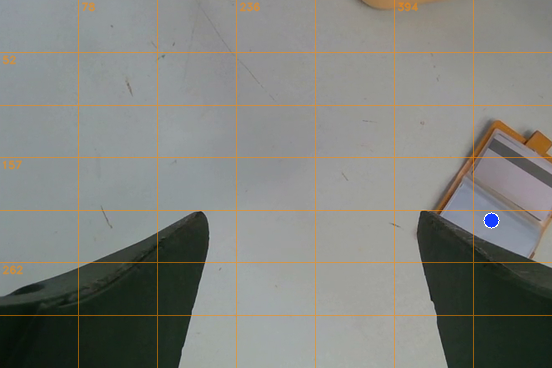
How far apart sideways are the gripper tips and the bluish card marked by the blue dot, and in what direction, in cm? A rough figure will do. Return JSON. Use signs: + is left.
{"left_cm": -18}
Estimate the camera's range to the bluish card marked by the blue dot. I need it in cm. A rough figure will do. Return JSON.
{"value_cm": 36}
